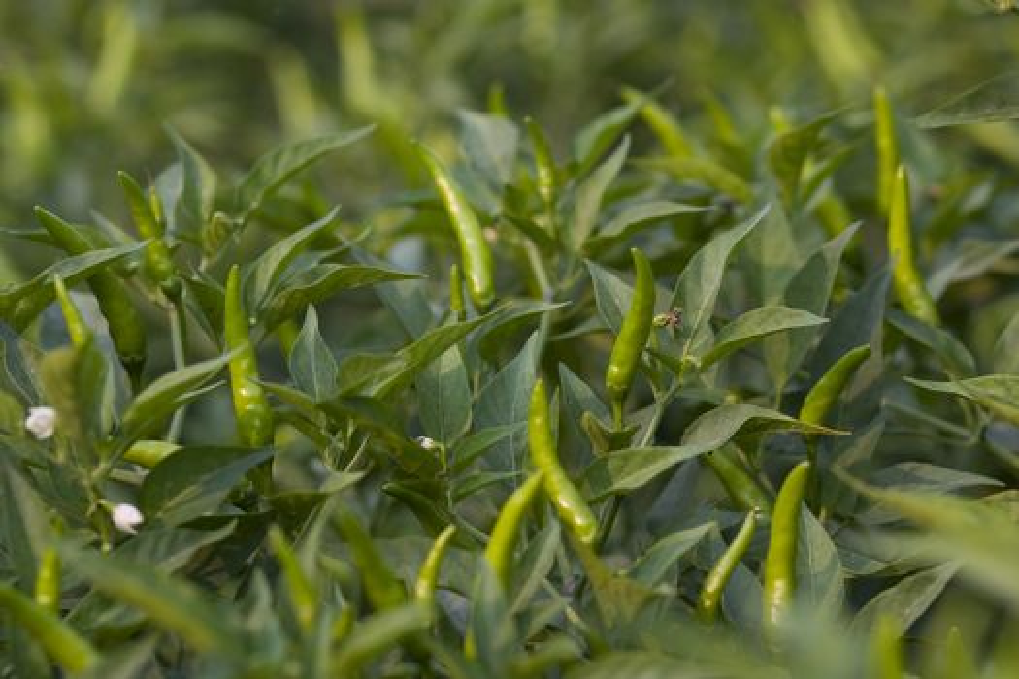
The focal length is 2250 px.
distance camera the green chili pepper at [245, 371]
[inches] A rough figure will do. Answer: In camera coordinates, the green chili pepper at [245, 371] has a depth of 28 inches.
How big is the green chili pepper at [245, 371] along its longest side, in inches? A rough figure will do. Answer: The longest measurement of the green chili pepper at [245, 371] is around 2 inches.
